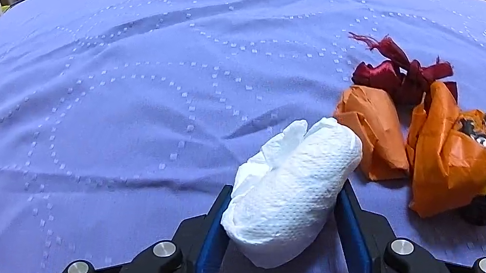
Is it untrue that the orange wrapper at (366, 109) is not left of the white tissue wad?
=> no
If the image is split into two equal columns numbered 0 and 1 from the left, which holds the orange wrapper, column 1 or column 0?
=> column 1
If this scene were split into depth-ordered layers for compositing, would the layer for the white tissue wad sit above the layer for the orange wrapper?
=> yes
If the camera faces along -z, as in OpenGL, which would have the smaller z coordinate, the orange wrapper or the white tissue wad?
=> the orange wrapper
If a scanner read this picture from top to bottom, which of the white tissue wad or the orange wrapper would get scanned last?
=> the white tissue wad
